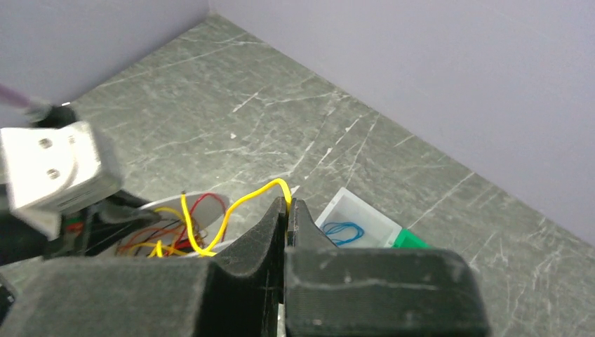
<question>Is it the case that the spot at (137, 223) lies farther from the camera than the spot at (24, 258)?</question>
<answer>Yes.</answer>
<question>Compare the spot at (50, 15) with the spot at (12, 177): which one is closer to the camera? Reply in plain English.</question>
<answer>The spot at (12, 177), I think.</answer>
<question>From the camera's point of view, is the spot at (520, 113) or the spot at (292, 227) farther away? Reply in plain English.</question>
<answer>The spot at (520, 113) lies farther out.</answer>
<question>Let me know whether the spot at (486, 166) is farther from the camera than 30 centimetres.</question>
<answer>Yes.</answer>
